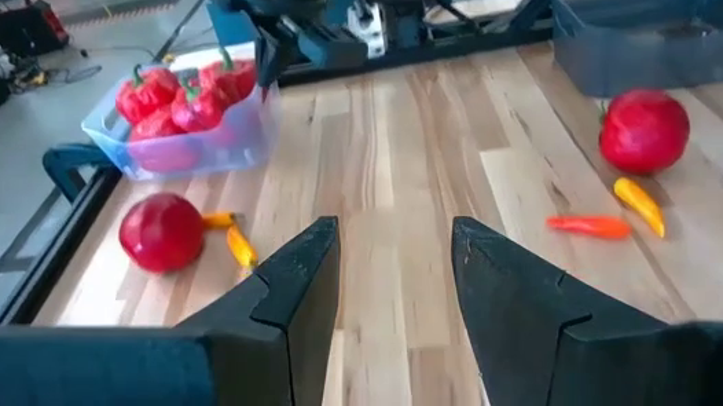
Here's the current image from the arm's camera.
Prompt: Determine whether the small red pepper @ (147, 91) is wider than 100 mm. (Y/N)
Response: N.

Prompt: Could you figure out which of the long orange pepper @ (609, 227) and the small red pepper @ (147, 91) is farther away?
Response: Looks like the small red pepper.

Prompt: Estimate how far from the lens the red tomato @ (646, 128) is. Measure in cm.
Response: Around 34.4 cm.

